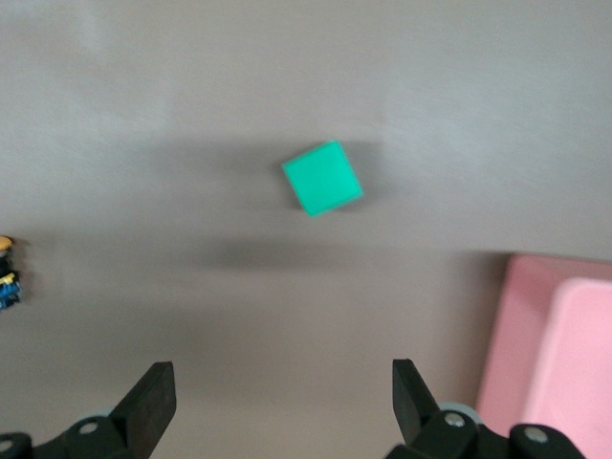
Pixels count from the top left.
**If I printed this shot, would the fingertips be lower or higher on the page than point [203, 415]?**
Higher.

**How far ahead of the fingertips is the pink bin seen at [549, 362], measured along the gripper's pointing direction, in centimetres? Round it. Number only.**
9

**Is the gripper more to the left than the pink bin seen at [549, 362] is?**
Yes.

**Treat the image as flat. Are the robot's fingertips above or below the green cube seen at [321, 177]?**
Below.

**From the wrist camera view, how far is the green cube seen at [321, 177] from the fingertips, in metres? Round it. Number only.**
0.17

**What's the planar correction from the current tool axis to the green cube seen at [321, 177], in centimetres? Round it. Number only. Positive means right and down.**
(2, -9)

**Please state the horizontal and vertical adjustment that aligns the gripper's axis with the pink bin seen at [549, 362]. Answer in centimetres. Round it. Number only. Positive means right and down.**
(18, 5)

